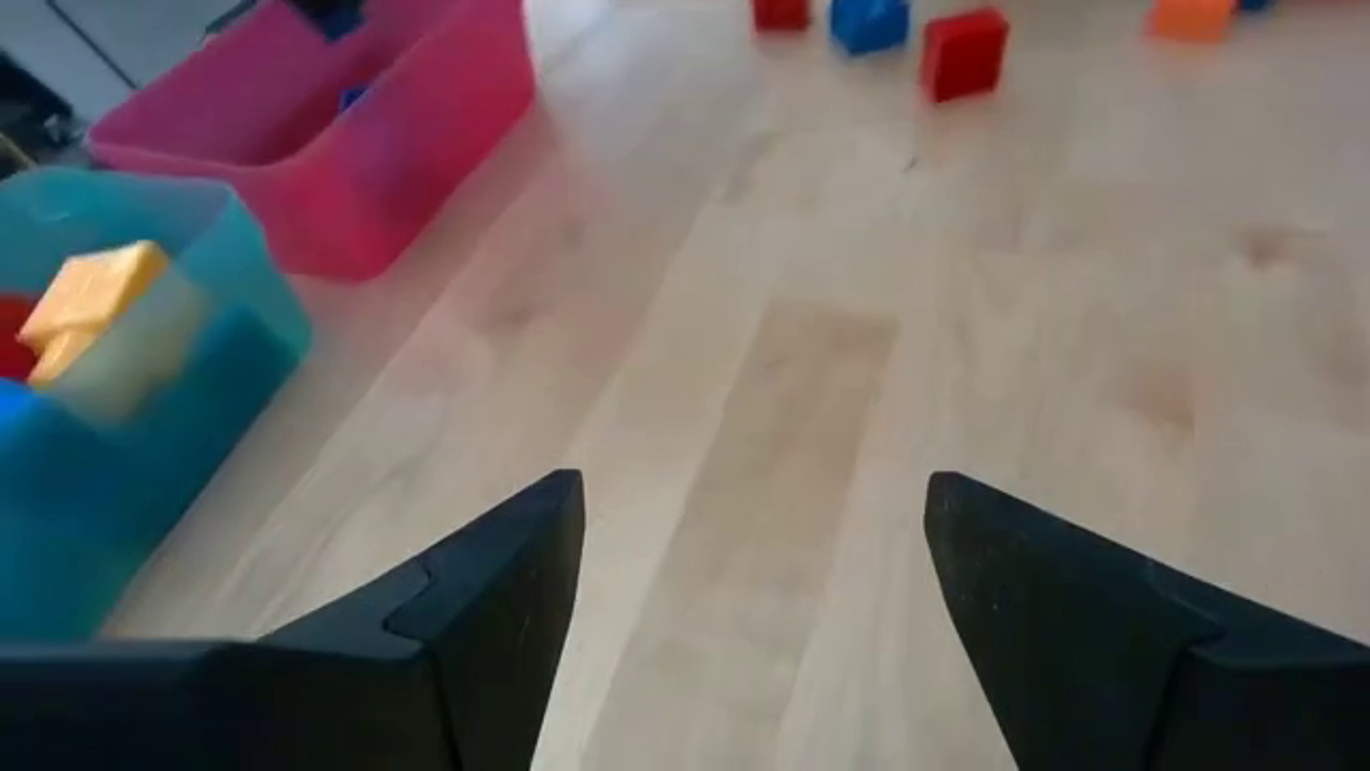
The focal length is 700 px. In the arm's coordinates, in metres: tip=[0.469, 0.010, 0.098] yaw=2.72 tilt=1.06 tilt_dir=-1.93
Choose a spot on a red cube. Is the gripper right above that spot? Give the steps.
Red cube: pixel (968, 35)
Spot straight below the gripper: (771, 701)
Error right in the picture ≈ 0.108 m
Error up in the picture ≈ 0.260 m
Picture right, in the arm's axes = (cos(yaw), sin(yaw)) = (cos(2.72), sin(2.72)) = (-0.912, 0.409)
Picture up, in the arm's axes = (-sin(yaw), cos(yaw)) = (-0.409, -0.912)
Move = error right × picture right + error up × picture up = 0.108 × (-0.912, 0.409) + 0.260 × (-0.409, -0.912) = (-0.205, -0.193) m
New position = tip + move = (0.469, 0.010) + (-0.205, -0.193) = (0.264, -0.183) m
Distance to move = √((-0.205)² + (-0.193)²) = 0.282 m
Lined up (within 0.02 m)? 0.282 ≥ 0.02, so no
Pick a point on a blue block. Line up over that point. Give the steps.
Blue block: pixel (872, 35)
Spot straight below the gripper: (771, 701)
Error right in the picture ≈ 0.076 m
Error up in the picture ≈ 0.311 m
Picture right, in the arm's axes = (cos(yaw), sin(yaw)) = (cos(2.72), sin(2.72)) = (-0.912, 0.409)
Picture up, in the arm's axes = (-sin(yaw), cos(yaw)) = (-0.409, -0.912)
Move = error right × picture right + error up × picture up = 0.076 × (-0.912, 0.409) + 0.311 × (-0.409, -0.912) = (-0.197, -0.253) m
New position = tip + move = (0.469, 0.010) + (-0.197, -0.253) = (0.272, -0.243) m
Distance to move = √((-0.197)² + (-0.253)²) = 0.321 m
Lined up already (within 0.02 m)? 0.321 ≥ 0.02, so no
